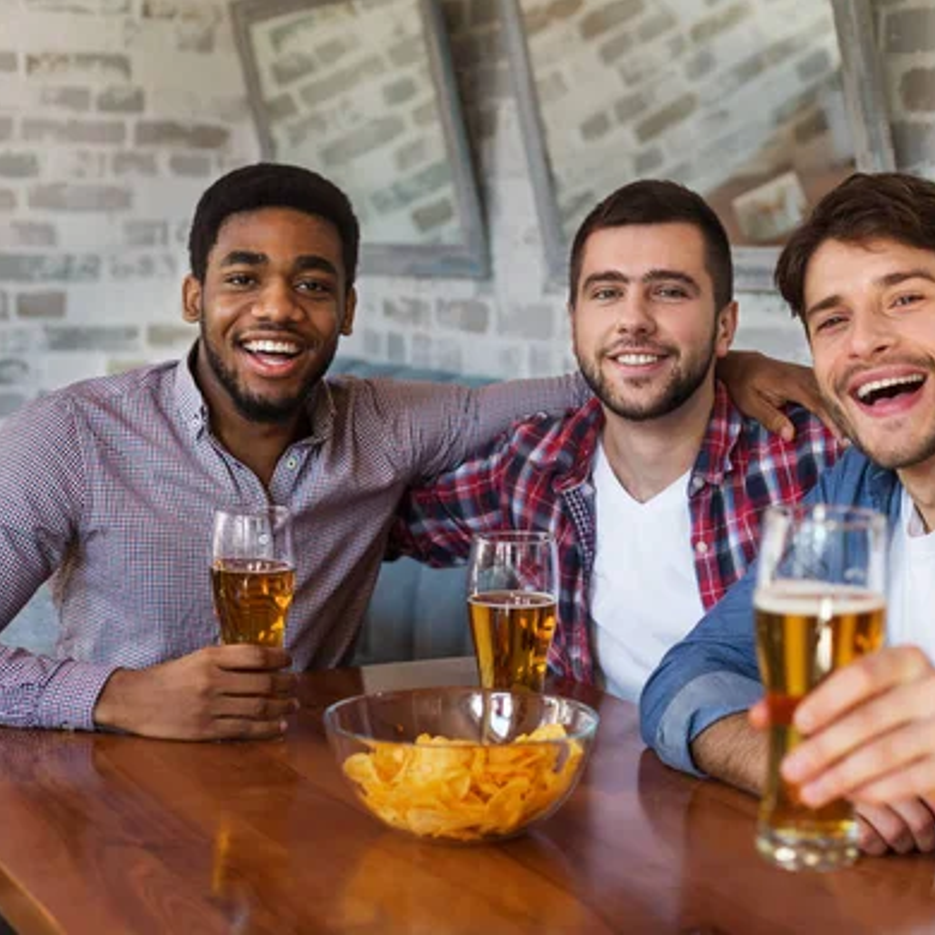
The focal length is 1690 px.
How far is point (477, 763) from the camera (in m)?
1.429
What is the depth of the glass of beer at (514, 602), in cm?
175.1
